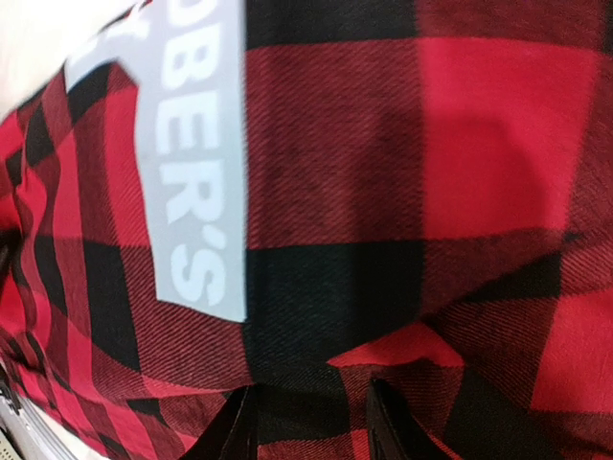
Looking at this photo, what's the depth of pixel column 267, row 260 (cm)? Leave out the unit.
7.2
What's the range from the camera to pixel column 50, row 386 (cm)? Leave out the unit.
17.2
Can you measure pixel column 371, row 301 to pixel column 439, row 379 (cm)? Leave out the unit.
3.0
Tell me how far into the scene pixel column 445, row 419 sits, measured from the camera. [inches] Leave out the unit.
2.8
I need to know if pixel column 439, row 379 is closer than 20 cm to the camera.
Yes
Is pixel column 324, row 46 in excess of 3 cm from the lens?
Yes
